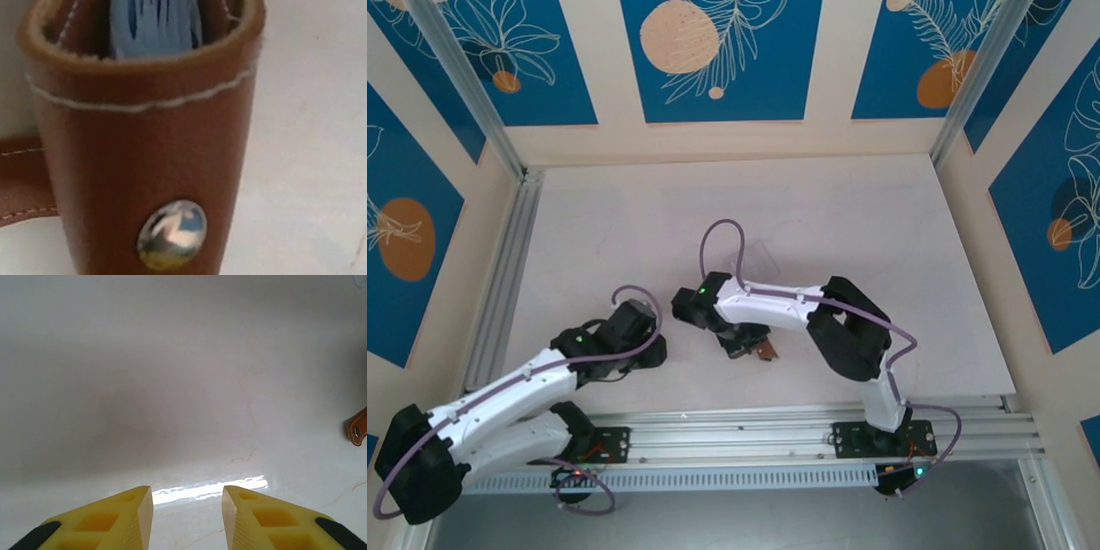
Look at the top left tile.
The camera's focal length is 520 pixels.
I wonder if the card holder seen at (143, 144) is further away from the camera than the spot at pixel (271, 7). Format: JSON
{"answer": false}

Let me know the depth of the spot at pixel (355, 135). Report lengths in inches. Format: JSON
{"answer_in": 6.2}

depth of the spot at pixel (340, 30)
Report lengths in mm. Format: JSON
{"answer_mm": 136}

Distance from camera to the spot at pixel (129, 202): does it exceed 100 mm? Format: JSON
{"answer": false}

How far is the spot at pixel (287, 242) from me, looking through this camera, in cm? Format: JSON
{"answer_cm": 16.4}

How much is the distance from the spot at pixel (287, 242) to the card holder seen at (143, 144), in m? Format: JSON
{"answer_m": 0.127}

